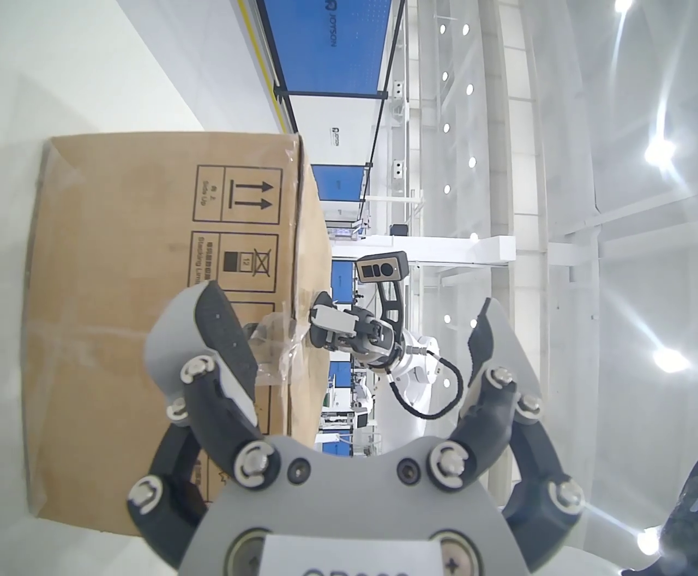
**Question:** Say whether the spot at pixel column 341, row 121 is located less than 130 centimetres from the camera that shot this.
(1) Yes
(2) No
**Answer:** (2)

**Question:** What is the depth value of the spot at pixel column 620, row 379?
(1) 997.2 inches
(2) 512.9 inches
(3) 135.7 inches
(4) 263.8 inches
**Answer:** (3)

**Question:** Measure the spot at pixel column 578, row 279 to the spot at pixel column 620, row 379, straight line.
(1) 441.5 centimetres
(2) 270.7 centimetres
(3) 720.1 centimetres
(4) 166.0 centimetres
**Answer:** (4)

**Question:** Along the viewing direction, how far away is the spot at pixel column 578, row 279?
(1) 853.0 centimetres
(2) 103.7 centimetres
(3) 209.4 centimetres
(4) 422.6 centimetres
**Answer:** (4)

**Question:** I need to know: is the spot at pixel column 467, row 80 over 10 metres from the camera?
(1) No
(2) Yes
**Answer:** (1)

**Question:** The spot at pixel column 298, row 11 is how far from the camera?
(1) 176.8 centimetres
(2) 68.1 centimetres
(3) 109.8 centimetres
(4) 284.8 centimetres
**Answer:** (1)

